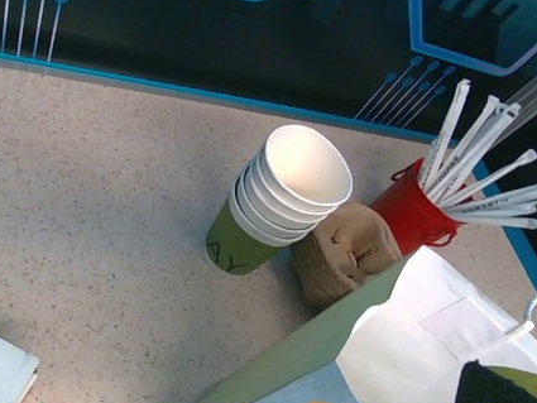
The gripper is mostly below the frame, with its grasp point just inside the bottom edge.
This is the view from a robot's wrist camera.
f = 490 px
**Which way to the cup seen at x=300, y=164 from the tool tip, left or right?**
Right

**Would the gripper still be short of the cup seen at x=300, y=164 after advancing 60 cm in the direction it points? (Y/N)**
N

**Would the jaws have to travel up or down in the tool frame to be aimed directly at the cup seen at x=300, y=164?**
Down

